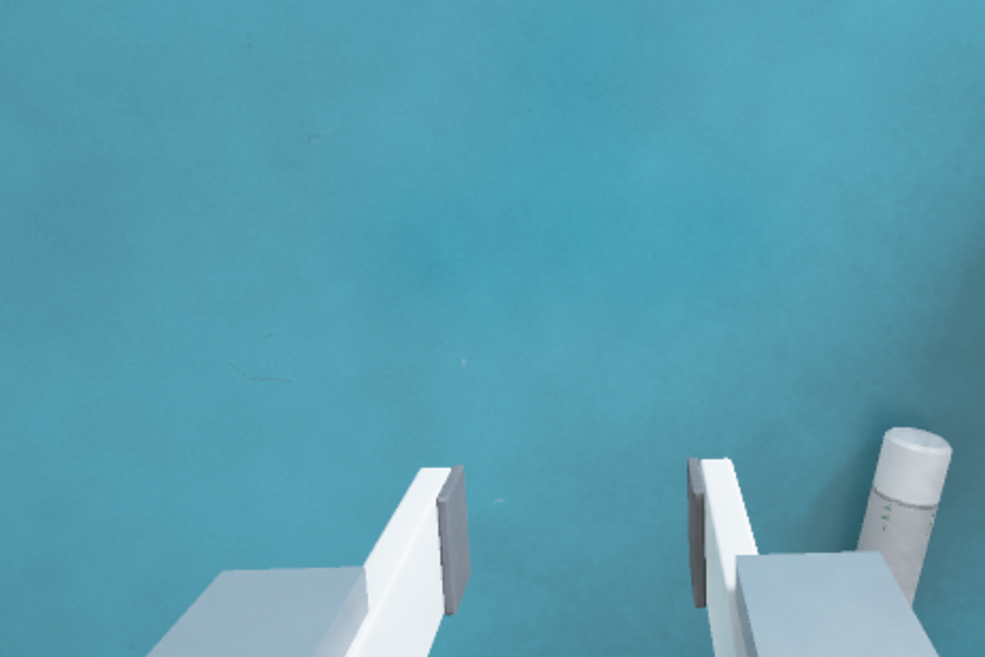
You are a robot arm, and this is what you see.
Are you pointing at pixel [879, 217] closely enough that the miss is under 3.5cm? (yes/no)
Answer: no
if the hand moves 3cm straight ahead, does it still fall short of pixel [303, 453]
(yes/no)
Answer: yes
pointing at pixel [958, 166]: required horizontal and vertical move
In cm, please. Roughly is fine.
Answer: right: 7, up: 5
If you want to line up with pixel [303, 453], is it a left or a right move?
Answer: left
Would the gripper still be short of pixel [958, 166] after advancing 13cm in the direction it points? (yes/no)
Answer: no
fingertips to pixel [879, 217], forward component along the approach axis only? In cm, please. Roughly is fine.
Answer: 7
